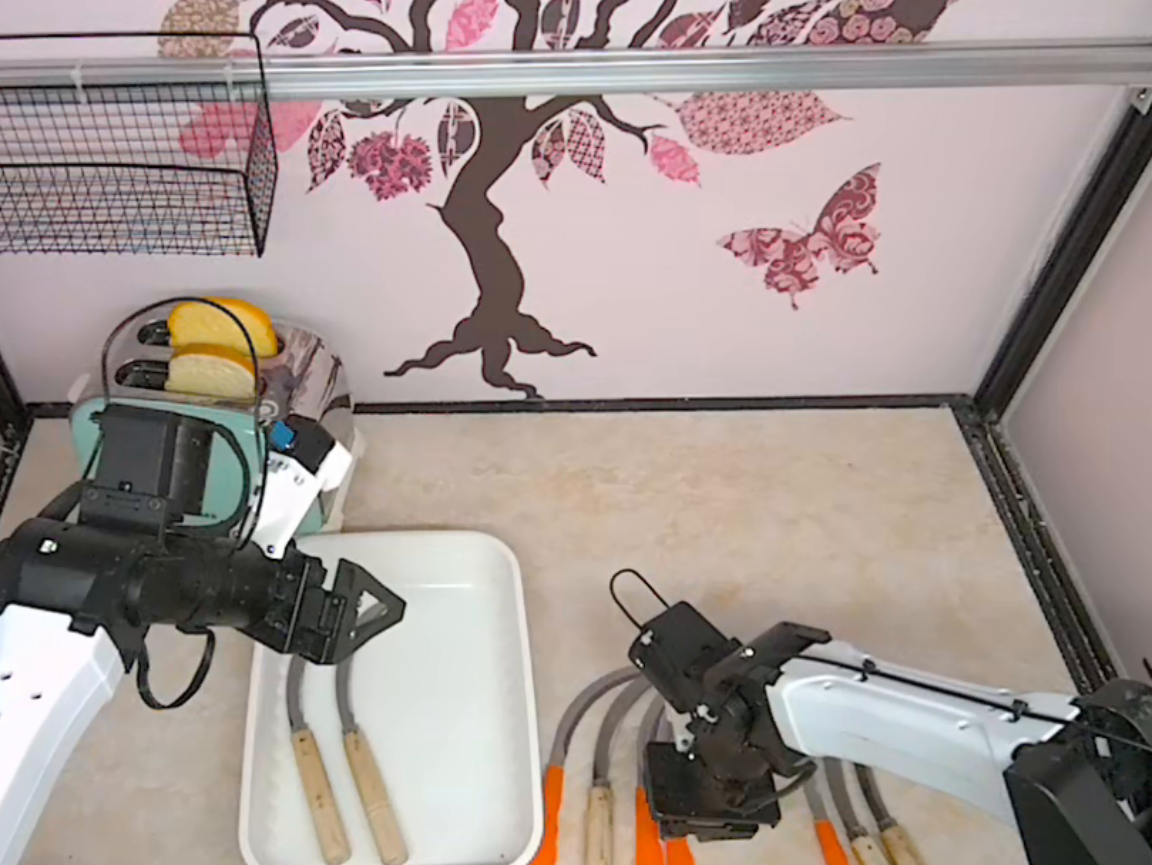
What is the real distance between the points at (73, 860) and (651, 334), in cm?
82.8
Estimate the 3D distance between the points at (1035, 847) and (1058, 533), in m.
0.803
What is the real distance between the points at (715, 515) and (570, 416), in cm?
21.4
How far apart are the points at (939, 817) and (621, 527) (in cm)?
41.3
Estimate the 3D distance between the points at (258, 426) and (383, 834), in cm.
40.4
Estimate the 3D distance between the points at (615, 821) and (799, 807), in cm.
16.9
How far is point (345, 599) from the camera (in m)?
0.652
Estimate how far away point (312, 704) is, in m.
0.981
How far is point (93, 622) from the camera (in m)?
0.505
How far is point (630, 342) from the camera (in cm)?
123.1
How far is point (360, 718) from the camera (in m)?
0.974
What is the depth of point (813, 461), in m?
1.190
